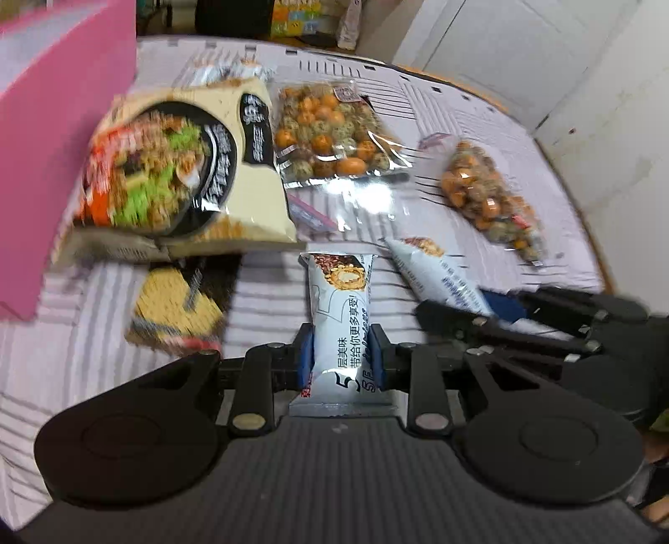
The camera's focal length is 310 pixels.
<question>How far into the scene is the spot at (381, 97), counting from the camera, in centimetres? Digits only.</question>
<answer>33.4</answer>
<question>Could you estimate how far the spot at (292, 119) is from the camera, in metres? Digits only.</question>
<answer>0.223</answer>
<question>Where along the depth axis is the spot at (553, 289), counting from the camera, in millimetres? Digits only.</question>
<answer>174</answer>
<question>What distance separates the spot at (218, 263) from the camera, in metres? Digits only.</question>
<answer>0.164</answer>
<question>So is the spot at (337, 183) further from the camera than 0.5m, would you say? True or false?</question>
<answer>False</answer>
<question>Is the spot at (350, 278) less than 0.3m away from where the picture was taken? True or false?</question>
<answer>True</answer>
